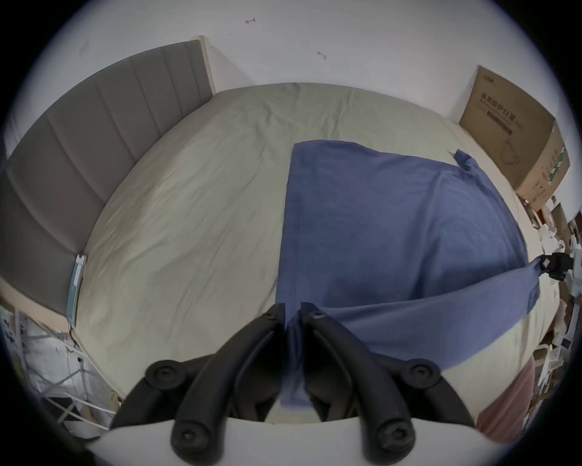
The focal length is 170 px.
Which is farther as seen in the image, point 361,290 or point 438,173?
point 438,173

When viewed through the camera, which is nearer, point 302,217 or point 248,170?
point 302,217

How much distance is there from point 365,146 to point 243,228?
0.933ft

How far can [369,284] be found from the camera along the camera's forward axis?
166 mm

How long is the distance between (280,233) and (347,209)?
9.4 cm

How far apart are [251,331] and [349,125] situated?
0.46m

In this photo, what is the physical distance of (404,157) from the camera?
29.0 cm

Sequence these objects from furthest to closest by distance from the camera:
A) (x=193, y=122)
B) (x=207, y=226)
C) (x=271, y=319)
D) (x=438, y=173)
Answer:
(x=193, y=122), (x=438, y=173), (x=207, y=226), (x=271, y=319)

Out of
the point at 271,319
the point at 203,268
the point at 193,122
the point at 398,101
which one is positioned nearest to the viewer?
the point at 271,319

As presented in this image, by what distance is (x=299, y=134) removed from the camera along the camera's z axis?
1.087 feet

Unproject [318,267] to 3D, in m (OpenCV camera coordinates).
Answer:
(0.029, 0.036, 0.181)

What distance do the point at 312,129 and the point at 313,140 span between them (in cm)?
5.6

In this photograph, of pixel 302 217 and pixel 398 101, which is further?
pixel 398 101

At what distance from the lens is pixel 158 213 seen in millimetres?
239

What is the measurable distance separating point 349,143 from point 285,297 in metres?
0.30

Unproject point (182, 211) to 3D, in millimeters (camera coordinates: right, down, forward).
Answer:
(-172, -36, 237)

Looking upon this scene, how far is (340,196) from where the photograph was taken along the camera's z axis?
23.3 centimetres

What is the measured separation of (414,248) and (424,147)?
1.125 ft

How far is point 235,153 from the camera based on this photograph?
30.4 centimetres

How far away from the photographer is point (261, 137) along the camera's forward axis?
33.0 cm

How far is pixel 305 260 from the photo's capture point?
7.38 inches

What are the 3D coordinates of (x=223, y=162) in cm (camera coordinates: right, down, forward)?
(-12.6, -13.3, 29.1)

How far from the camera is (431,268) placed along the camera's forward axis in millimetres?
164
